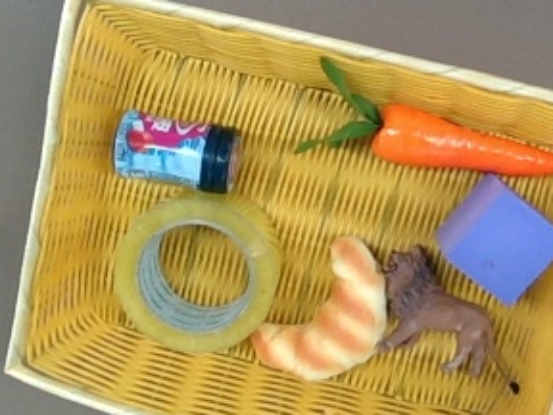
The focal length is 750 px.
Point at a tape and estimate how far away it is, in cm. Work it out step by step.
Location: (187, 325)
Endpoints: (114, 273), (279, 273)
Size in pixels = 279 - 114 = 165 px
Real size ≈ 11.2 cm
Depth = focal length * real size / size in pixels = 750 * 11.2 / 165 = 50.9 cm
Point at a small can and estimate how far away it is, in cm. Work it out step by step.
Location: (194, 156)
Endpoints: (116, 140), (237, 163)
Size in pixels = sqrt((237 - 116)^2 + (163 - 140)^2) = 123 px
Real size ≈ 8.2 cm
Depth = focal length * real size / size in pixels = 750 * 8.2 / 123 = 50.0 cm
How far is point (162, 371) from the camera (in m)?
0.553
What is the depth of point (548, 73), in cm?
53.7
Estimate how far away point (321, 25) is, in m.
0.533
